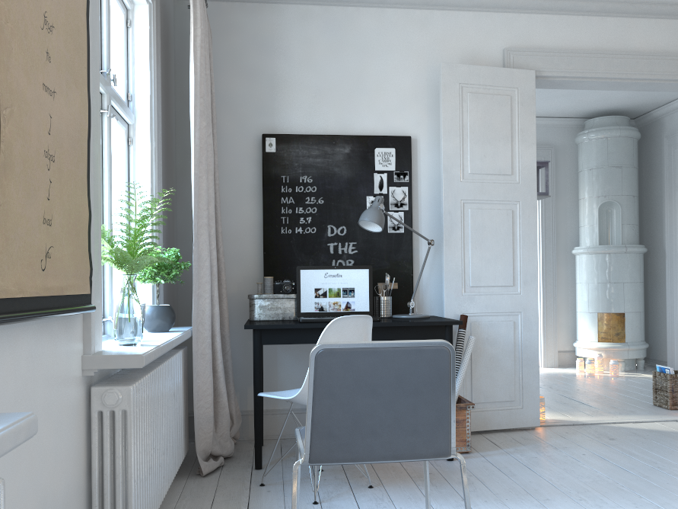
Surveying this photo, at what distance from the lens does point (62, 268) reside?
1.80 meters

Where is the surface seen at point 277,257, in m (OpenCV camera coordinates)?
(-0.38, 0.02, 4.23)

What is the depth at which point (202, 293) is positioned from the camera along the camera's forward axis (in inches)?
135

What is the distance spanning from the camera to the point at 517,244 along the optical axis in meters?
4.36

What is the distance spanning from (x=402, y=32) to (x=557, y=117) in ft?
12.4

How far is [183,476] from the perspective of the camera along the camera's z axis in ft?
11.1

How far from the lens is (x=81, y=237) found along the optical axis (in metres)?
1.98

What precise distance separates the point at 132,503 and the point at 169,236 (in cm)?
206

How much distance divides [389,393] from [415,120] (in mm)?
2811

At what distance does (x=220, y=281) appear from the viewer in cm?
392

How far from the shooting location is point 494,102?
171 inches

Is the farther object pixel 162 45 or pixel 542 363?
pixel 542 363

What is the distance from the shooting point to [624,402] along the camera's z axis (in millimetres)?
5243

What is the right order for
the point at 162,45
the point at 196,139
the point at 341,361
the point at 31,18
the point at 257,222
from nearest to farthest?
the point at 31,18, the point at 341,361, the point at 196,139, the point at 162,45, the point at 257,222

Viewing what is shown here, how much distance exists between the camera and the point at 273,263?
423 centimetres

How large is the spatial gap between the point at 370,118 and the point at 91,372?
9.14ft

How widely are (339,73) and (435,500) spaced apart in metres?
2.71

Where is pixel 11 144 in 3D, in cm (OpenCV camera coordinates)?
(-69, -23, 144)

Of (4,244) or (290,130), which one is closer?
(4,244)

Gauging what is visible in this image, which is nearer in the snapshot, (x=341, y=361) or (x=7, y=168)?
(x=7, y=168)

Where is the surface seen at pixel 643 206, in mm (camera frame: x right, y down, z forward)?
(3485, -544, 7665)

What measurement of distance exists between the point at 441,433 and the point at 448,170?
2532 millimetres

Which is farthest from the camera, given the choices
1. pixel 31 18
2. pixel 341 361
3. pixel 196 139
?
pixel 196 139
